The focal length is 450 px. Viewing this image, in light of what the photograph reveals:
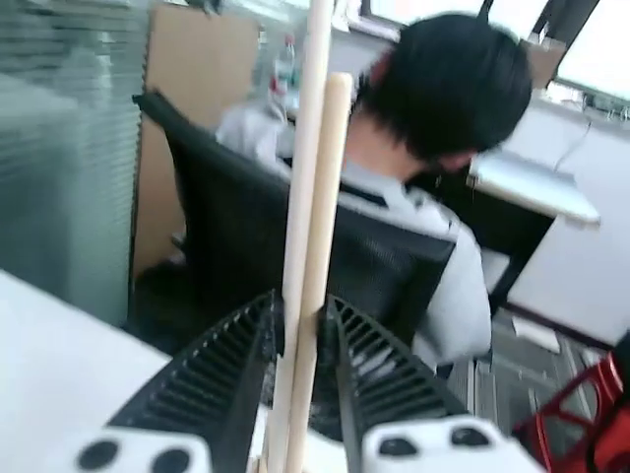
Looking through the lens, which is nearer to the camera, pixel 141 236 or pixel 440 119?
pixel 440 119

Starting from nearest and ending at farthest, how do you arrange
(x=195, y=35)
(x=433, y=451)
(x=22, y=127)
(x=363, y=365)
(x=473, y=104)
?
1. (x=433, y=451)
2. (x=363, y=365)
3. (x=473, y=104)
4. (x=22, y=127)
5. (x=195, y=35)

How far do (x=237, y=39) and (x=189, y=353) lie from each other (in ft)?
3.27

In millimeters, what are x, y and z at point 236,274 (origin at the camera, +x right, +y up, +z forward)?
(-98, -60, 602)

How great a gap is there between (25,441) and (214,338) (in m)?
0.34

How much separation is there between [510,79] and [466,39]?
66mm

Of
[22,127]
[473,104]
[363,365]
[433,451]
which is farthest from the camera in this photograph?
[22,127]

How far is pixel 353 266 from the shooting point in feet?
1.67

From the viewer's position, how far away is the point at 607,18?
176.4 cm

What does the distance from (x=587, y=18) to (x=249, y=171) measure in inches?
75.30

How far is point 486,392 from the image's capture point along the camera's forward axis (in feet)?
5.64

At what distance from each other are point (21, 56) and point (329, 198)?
67.4 cm

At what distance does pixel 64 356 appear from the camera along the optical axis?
0.42 meters

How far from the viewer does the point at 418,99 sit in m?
0.51

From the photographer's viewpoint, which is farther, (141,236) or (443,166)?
(141,236)

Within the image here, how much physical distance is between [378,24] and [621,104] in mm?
1062

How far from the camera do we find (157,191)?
99.1 centimetres

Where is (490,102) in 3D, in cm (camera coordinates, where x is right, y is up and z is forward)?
(20.3, 14.2, 50.2)

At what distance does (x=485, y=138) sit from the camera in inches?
20.79

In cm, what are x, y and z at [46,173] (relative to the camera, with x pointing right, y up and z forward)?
(-42.5, 9.1, 72.6)

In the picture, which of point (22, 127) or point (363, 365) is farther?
point (22, 127)

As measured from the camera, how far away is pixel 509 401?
1713 millimetres

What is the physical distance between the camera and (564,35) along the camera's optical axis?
1.84 metres
